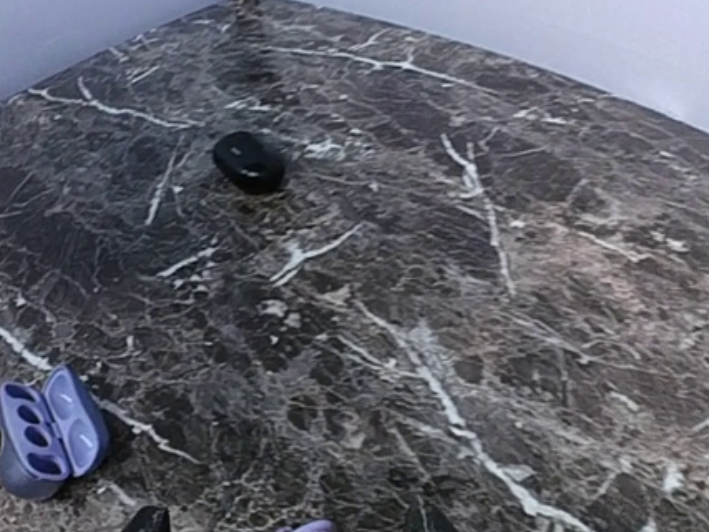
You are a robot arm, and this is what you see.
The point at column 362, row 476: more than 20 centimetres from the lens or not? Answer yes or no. Yes.
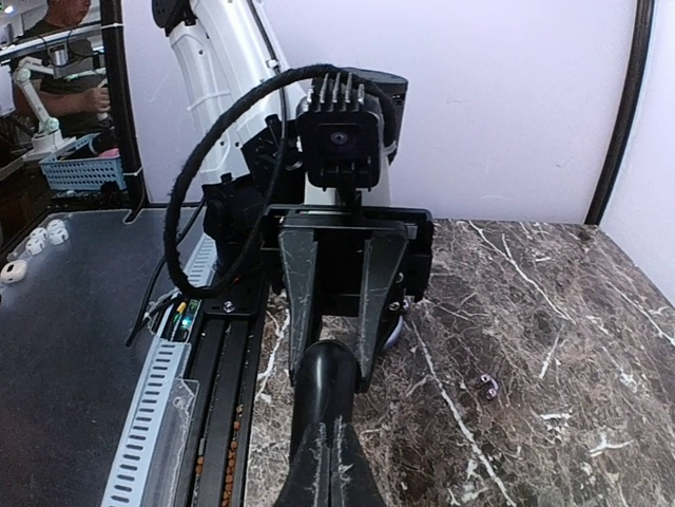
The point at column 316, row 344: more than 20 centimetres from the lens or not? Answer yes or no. No.
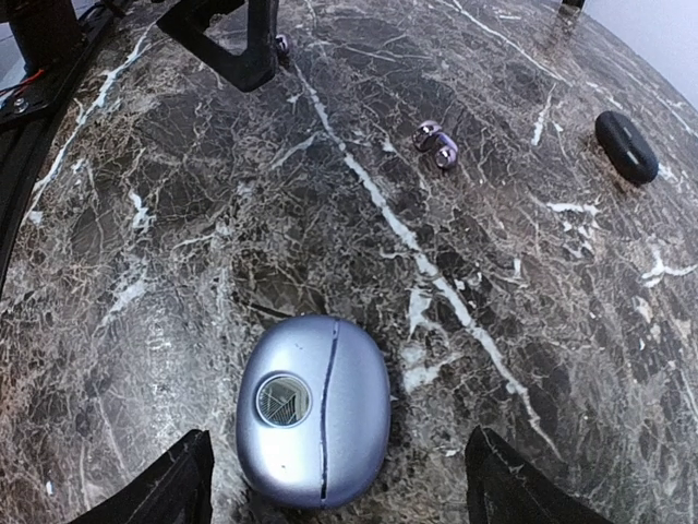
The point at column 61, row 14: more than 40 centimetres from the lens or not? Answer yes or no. No.
